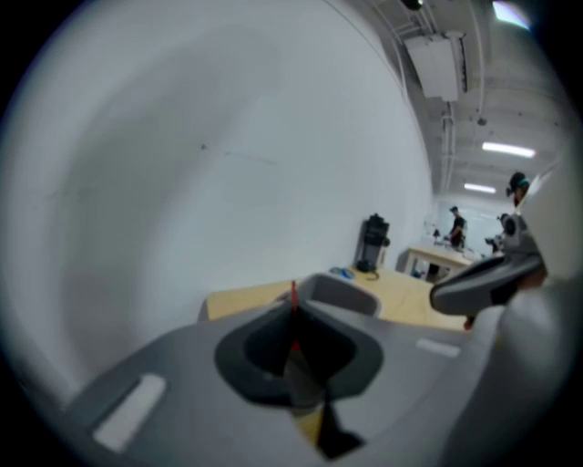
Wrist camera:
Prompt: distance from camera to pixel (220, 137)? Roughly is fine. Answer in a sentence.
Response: Pixel (220, 137) has a depth from the camera of 0.18 m.

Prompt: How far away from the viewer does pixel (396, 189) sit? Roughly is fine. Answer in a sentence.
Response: The z-distance from the camera to pixel (396, 189) is 0.66 m.

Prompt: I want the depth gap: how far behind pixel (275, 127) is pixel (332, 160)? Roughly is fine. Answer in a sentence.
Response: In this image, pixel (332, 160) is behind pixel (275, 127) by roughly 0.10 m.

